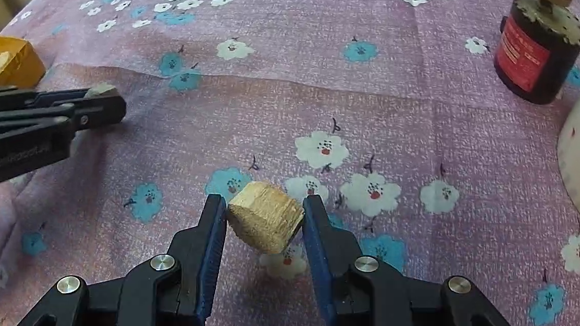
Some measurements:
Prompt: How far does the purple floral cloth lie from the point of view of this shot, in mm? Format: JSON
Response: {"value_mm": 194}

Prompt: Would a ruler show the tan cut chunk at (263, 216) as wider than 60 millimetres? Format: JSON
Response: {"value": false}

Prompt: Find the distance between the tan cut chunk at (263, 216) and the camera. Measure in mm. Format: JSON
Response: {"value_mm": 107}

